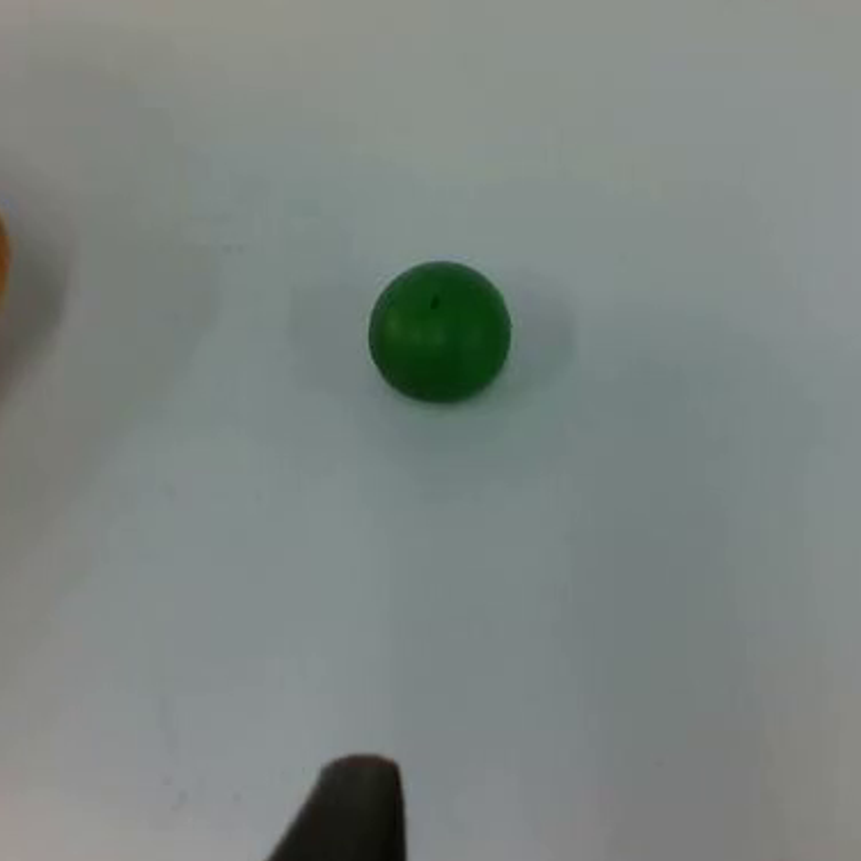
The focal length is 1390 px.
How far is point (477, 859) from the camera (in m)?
0.386
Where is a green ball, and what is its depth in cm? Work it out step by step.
Location: (438, 321)
Edge pixels: (369, 332), (509, 332)
Size in the image = 509 - 369 = 140 px
True size: about 4.3 cm
Depth = focal length * true size / size in the image = 1390 * 4.3 / 140 = 42.7 cm
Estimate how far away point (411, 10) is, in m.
0.524
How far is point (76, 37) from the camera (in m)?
0.525
